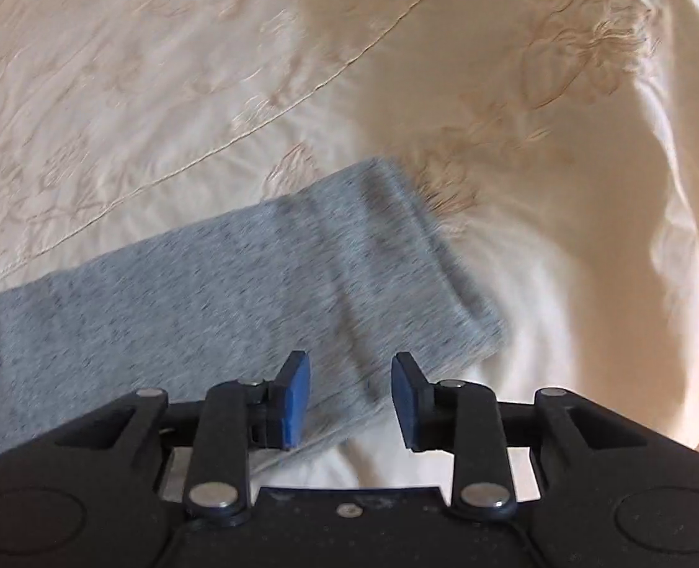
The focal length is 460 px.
Input: Depth reading at the surface at (134, 84)? (in cm) Roughly is fine.
Output: 37 cm
Input: Which is farther out, the surface at (289, 539) or the surface at (468, 417)?
Output: the surface at (468, 417)
Input: Compared with the surface at (471, 508), is the surface at (350, 423) farther from the camera?
Output: yes
Input: Who is nearer to the camera, the surface at (100, 90) or the surface at (397, 31)?
Output: the surface at (397, 31)
Input: Please compute the straight-line distance between the surface at (289, 539) and the surface at (134, 84). (in cm) Roughly is fine.
Output: 43 cm
